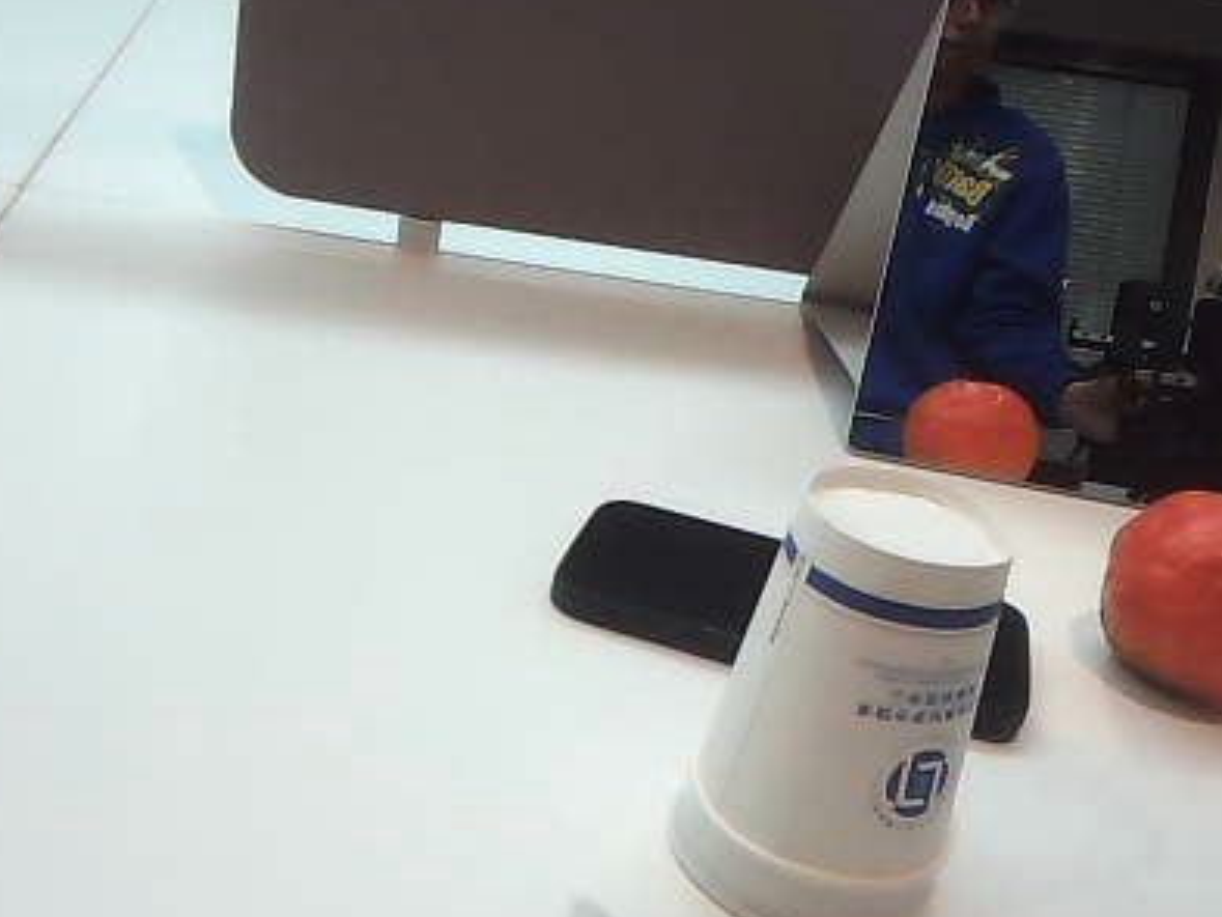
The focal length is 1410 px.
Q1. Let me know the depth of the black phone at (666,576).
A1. 19.0 in

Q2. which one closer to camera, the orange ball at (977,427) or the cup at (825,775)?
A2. the cup

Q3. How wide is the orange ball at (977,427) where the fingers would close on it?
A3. 1.5 in

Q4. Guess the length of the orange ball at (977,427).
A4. 2.5 in

